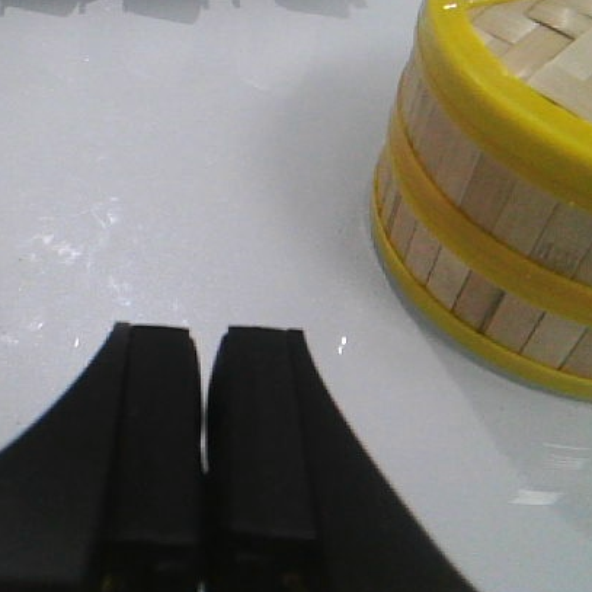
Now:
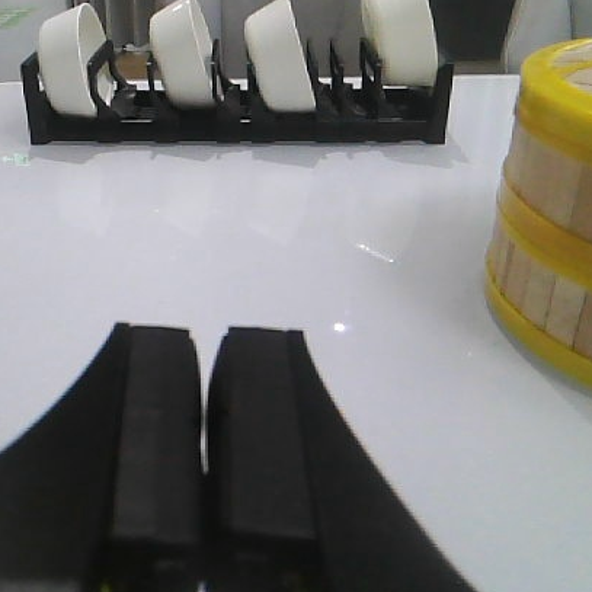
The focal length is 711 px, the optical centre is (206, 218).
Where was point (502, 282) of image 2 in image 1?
[388, 223]
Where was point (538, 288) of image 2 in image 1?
[423, 249]
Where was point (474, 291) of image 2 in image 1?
[361, 214]
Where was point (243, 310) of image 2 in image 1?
[114, 262]
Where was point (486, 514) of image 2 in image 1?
hidden
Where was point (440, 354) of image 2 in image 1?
[320, 309]
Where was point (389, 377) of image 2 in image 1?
hidden
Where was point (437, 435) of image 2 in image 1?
hidden
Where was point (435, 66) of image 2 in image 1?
out of view
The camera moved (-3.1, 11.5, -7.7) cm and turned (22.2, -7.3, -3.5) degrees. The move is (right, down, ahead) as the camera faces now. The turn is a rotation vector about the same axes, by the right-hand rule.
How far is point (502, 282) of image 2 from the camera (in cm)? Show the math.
Match in image 1: (388, 223)
Lens distortion: small
Without the rotation = (388, 223) rotated by (-22.2, 7.3, 3.5) degrees = (501, 538)
Disparity in y = 538 - 282 = 256 px
Pixels from centre = 538 - 218 = 320 px
Depth = (focal length · move down - pixels from centre · move ahead) / disparity = (711 · 11.5 - 320 · (-7.7)) / 256 = (8176.5 - (-2464)) / 256 = 10640.5 / 256 = 41.6 cm
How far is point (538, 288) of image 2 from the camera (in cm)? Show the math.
Match in image 1: (423, 249)
Lens distortion: small
Without the rotation = (423, 249) rotated by (-22.2, 7.3, 3.5) degrees = (545, 574)
Disparity in y = 574 - 288 = 286 px
Pixels from centre = 574 - 218 = 356 px
Depth = (focal length · move down - pixels from centre · move ahead) / disparity = (711 · 11.5 - 356 · (-7.7)) / 286 = (8176.5 - (-2741.2)) / 286 = 10917.7 / 286 = 38.2 cm
